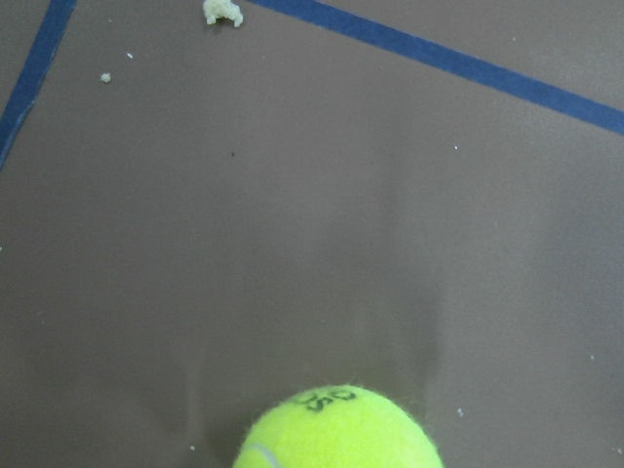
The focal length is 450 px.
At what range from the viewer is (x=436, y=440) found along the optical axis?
0.17m

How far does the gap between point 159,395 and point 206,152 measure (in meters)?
0.10

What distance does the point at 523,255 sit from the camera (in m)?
0.18

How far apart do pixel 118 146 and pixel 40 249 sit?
5.1cm

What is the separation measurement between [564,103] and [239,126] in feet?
0.44

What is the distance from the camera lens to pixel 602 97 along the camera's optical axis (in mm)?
188

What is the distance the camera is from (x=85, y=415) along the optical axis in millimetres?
175

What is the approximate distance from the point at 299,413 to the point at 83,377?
0.298ft

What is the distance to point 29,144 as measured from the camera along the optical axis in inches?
7.17

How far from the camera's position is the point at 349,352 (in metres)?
0.18

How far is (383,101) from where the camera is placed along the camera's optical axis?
0.603 feet

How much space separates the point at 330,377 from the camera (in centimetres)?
17.7

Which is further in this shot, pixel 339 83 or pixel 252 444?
pixel 339 83

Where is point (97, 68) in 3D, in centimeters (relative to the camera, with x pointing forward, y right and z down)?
(18.5, -8.8, -6.9)

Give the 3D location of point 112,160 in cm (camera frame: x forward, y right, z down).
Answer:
(18.2, -8.0, -3.0)

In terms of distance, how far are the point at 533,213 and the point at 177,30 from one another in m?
0.16

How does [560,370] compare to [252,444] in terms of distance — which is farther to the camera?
[560,370]

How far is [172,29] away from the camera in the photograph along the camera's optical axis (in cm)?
18.7

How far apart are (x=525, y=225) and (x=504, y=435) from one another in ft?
0.27

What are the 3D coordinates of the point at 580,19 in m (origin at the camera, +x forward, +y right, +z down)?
(0.189, 0.113, -0.091)
